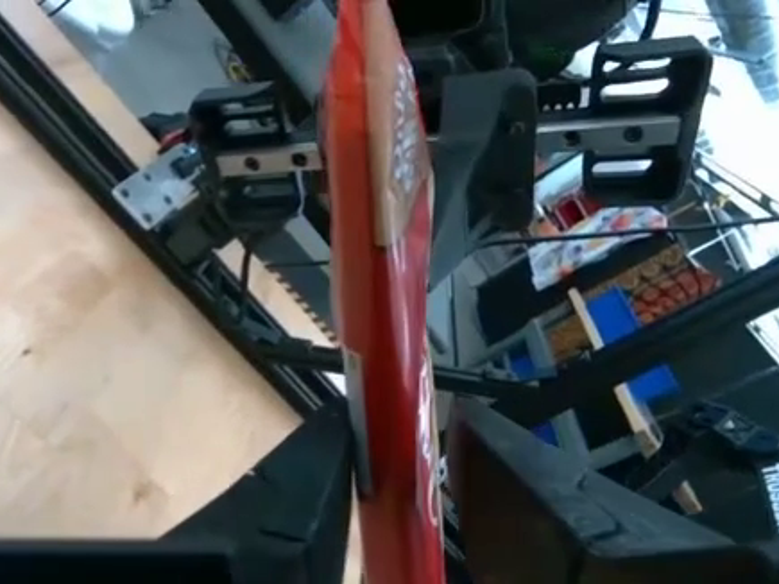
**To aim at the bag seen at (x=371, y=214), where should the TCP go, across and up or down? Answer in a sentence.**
You point straight at the bag seen at (x=371, y=214) after moving 0.3 inches left and 1.6 inches up.

